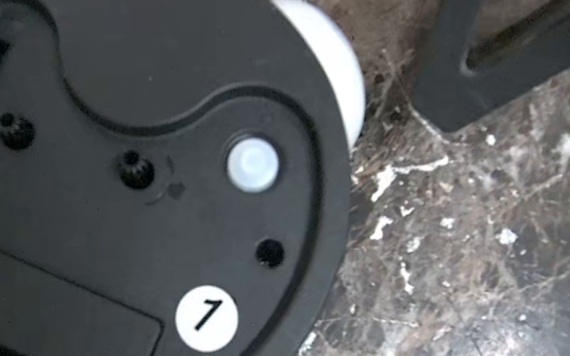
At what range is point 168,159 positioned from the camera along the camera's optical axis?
11.0cm

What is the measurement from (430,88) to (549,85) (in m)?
0.076

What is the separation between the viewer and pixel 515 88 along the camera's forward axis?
5.46 inches

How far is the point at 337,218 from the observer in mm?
108

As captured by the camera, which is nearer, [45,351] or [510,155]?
[45,351]

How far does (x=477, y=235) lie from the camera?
172 mm

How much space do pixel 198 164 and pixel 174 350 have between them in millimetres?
40

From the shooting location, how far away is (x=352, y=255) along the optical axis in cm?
16.3

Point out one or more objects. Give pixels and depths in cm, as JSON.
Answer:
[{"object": "alarm clock", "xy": [87, 206], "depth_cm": 10.3}]

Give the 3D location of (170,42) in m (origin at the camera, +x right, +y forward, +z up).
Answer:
(-0.028, 0.120, 0.029)

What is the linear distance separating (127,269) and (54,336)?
0.064ft

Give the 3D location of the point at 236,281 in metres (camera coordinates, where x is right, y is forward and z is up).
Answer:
(-0.011, 0.101, -0.021)

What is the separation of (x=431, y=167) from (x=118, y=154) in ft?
0.368

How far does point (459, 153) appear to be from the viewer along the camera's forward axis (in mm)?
183

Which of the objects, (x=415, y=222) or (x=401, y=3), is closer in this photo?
(x=415, y=222)

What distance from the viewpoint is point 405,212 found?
17.1 cm

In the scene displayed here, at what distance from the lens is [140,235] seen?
4.02 inches

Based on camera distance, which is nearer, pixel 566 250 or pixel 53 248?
pixel 53 248
